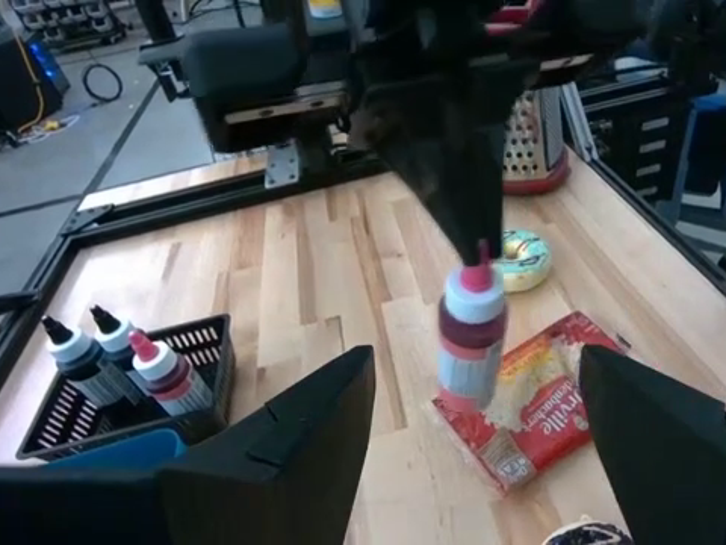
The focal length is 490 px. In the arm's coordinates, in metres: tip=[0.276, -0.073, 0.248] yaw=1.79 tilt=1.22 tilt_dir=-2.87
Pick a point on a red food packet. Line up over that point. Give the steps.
Red food packet: at (524, 433)
Where the gripper would land: below the image
Gap right in the image ≈ 0.020 m
Gap up in the image ≈ 0.133 m
Image right, in the arm's axes = (cos(yaw), sin(yaw)) = (cos(1.79), sin(1.79)) = (-0.217, 0.976)
Image up, in the arm's axes = (-sin(yaw), cos(yaw)) = (-0.976, -0.217)
Move = gap right × image right + gap up × image up = 0.020 × (-0.217, 0.976) + 0.133 × (-0.976, -0.217) = (-0.134, -0.009) m
Goal = tip + move = (0.276, -0.073) + (-0.134, -0.009) = (0.142, -0.082) m
Length of the move = √((-0.134)² + (-0.009)²) = 0.134 m
Lined up before moving (within 0.02 m)? 0.134 ≥ 0.02, so no
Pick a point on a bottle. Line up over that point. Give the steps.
Bottle: at (180, 391)
Where the gripper would land: below the image
Gap right in the image ≈ -0.243 m
Gap up in the image ≈ 0.163 m
Image right, in the arm's axes = (cos(yaw), sin(yaw)) = (cos(1.79), sin(1.79)) = (-0.217, 0.976)
Image up, in the arm's axes = (-sin(yaw), cos(yaw)) = (-0.976, -0.217)
Move = gap right × image right + gap up × image up = -0.243 × (-0.217, 0.976) + 0.163 × (-0.976, -0.217) = (-0.106, -0.273) m
Goal = tip + move = (0.276, -0.073) + (-0.106, -0.273) = (0.170, -0.346) m
Length of the move = √((-0.106)² + (-0.273)²) = 0.293 m
Lined up before moving (within 0.02 m)? 0.293 ≥ 0.02, so no
